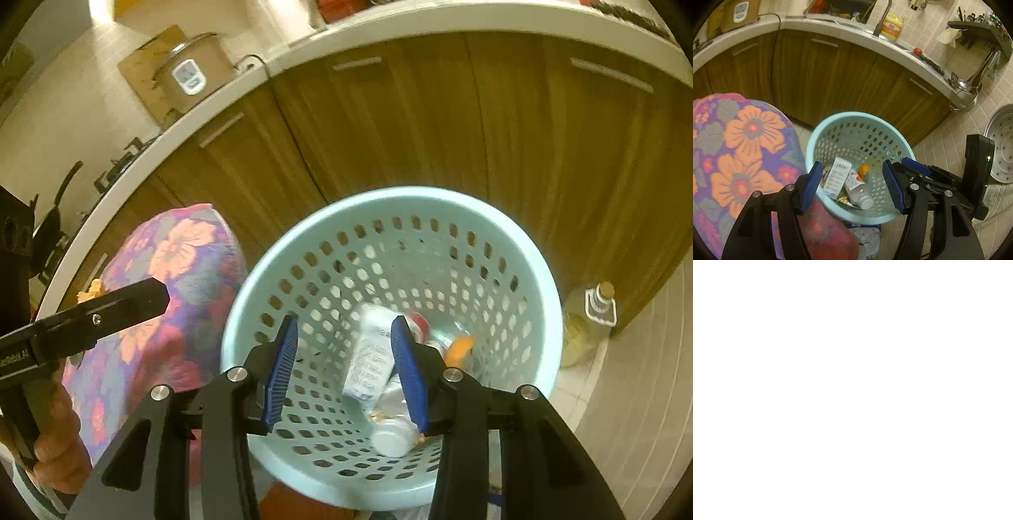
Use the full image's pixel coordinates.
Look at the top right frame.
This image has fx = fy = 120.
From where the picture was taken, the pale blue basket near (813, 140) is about 233 millimeters away.
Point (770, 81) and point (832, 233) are 772 millimeters apart.
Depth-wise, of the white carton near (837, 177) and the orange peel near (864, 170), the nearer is the white carton.
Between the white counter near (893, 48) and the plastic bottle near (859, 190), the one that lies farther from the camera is the white counter.
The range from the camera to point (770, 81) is 563 millimeters.
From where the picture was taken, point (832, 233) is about 113 millimeters away.
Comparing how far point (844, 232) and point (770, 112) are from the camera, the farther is point (770, 112).
